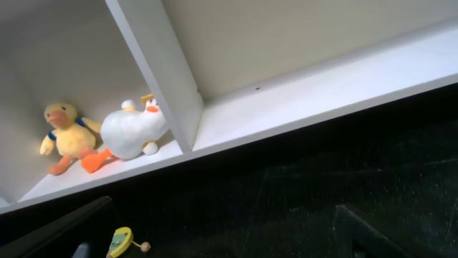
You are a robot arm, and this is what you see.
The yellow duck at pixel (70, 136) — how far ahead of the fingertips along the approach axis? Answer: 0.29 m forward.
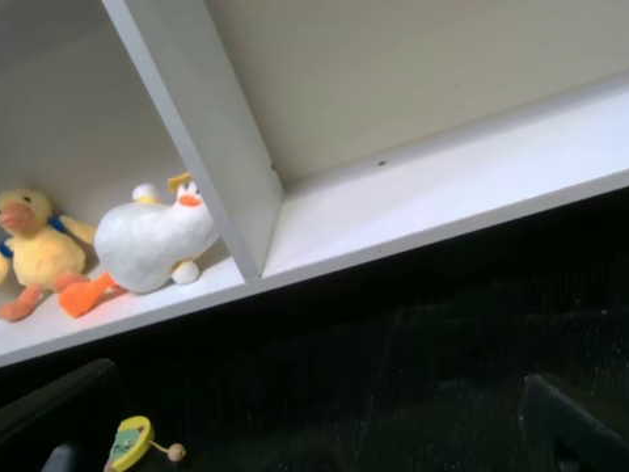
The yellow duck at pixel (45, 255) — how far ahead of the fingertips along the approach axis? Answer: 0.29 m forward.
